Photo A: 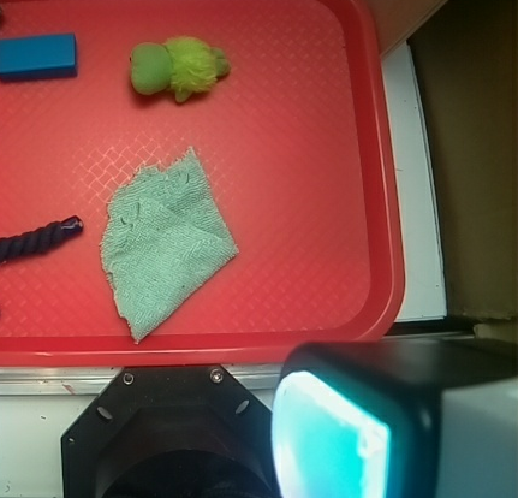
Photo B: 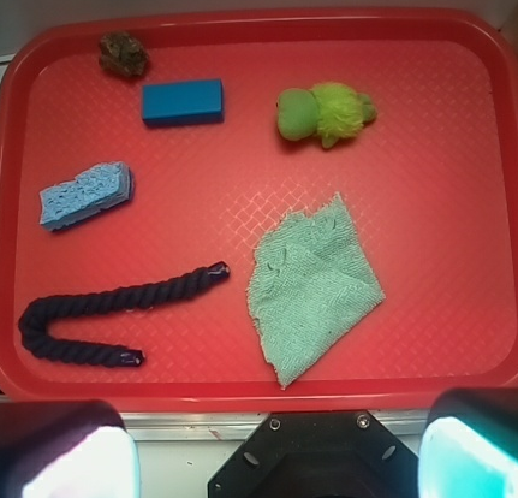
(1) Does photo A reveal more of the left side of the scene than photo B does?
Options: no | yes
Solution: no
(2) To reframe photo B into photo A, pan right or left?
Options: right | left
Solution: right
